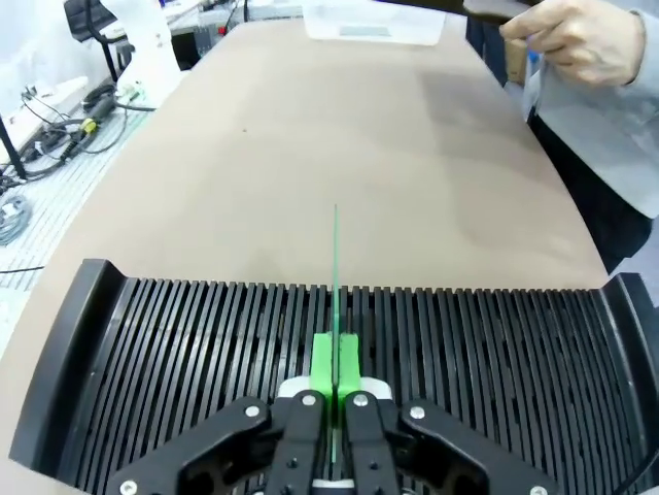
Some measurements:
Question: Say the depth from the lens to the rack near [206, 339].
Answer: 24.6 cm.

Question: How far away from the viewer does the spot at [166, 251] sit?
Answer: 33.2 cm.

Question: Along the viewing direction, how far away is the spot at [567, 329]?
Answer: 23.6 cm.

